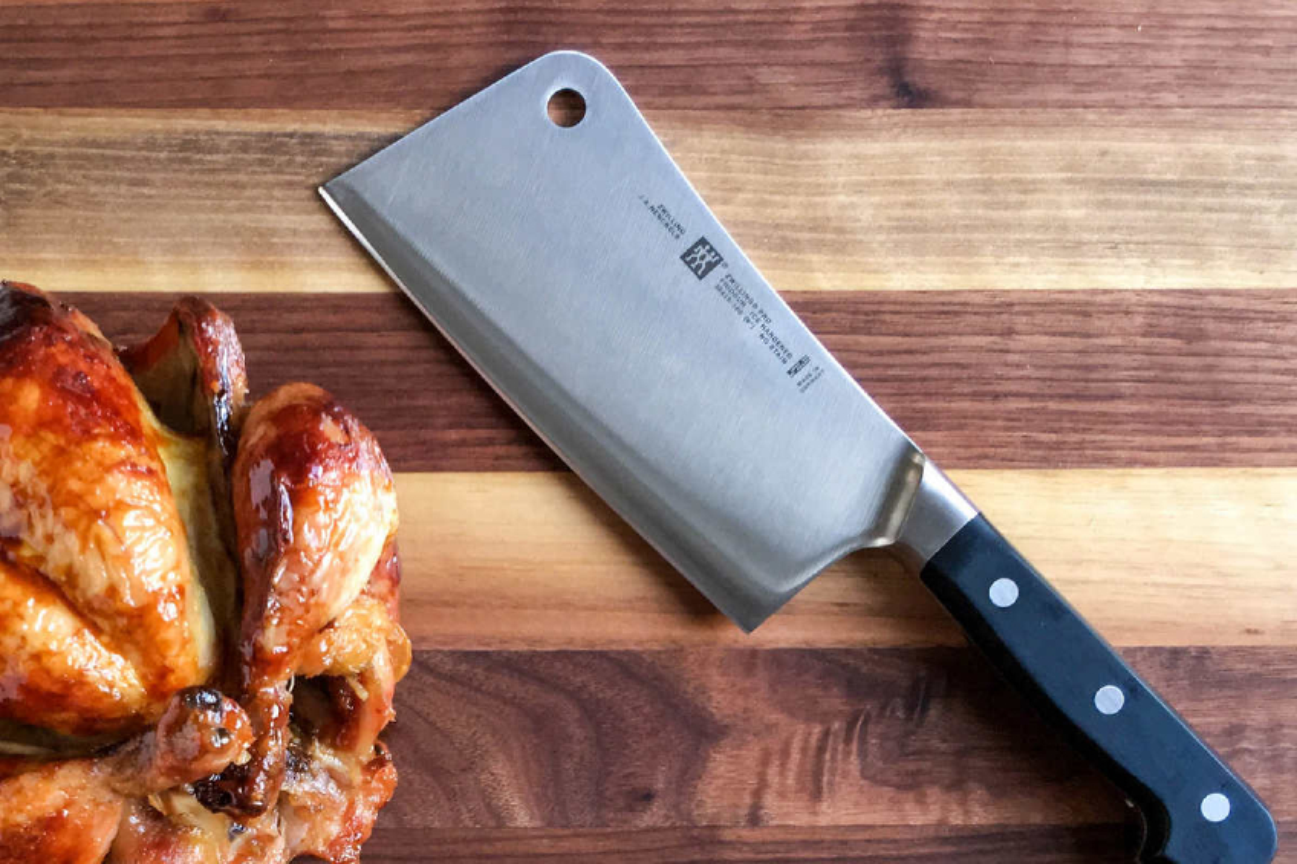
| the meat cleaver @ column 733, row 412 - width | 67 millimetres |
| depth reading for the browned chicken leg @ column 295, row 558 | 407 millimetres |
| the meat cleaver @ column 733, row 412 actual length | 292 millimetres |
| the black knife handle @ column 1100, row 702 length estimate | 111 millimetres |
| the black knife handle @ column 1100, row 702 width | 22 millimetres |
